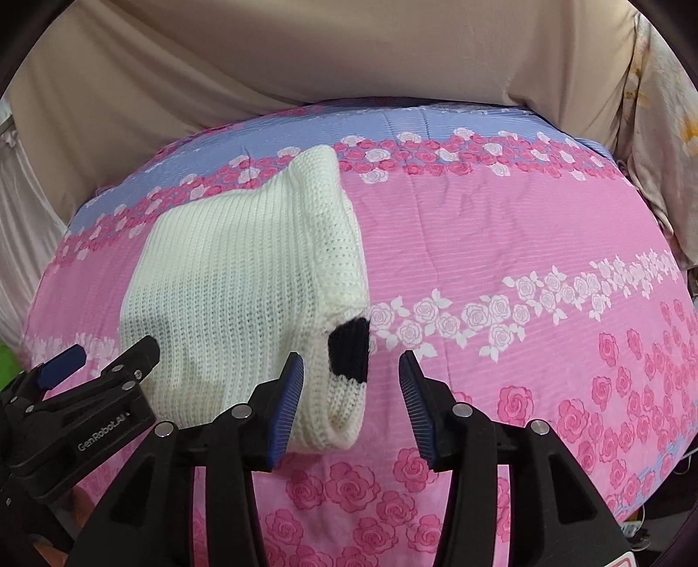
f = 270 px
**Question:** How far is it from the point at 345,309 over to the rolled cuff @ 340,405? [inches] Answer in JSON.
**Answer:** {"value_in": 2.0}

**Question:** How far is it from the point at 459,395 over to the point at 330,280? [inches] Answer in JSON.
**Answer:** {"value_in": 4.5}

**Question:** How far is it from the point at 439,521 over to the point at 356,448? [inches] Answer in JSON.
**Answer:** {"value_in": 3.0}

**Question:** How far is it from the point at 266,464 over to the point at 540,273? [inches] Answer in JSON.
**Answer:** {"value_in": 10.1}

